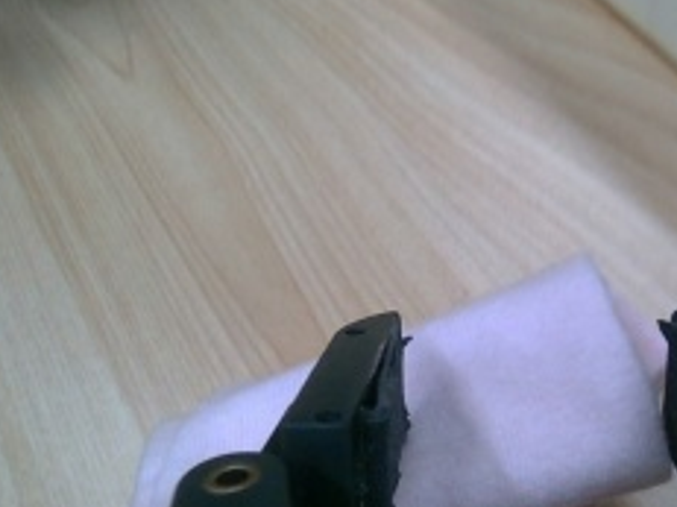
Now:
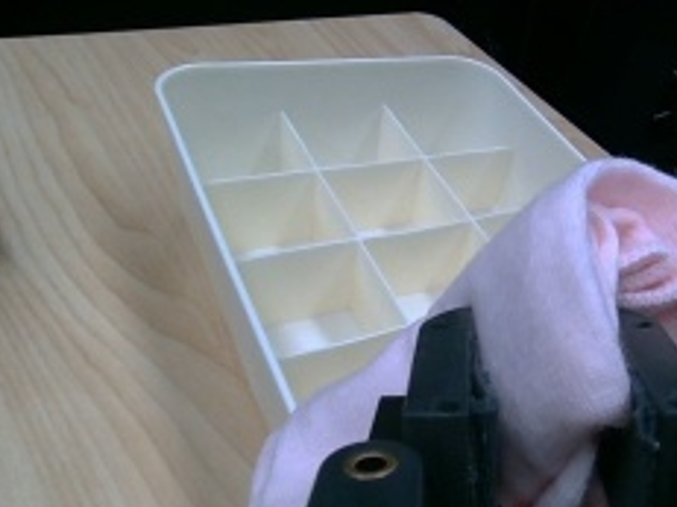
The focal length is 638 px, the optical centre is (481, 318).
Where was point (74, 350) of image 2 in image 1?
out of view
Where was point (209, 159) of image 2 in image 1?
out of view
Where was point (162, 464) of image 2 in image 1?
[432, 9]
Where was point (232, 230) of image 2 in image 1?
out of view
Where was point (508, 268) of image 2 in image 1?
moved
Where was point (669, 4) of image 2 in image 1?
out of view
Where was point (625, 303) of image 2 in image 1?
moved
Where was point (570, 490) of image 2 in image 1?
moved
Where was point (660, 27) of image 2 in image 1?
out of view
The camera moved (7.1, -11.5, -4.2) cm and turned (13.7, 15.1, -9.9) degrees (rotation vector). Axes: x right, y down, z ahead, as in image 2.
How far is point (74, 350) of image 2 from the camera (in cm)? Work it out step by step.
Match in image 1: out of view, so can't triangulate
Depth by eye ≈ 28.3 cm
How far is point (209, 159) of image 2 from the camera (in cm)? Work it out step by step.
Match in image 1: out of view, so can't triangulate
Depth by eye ≈ 34.4 cm
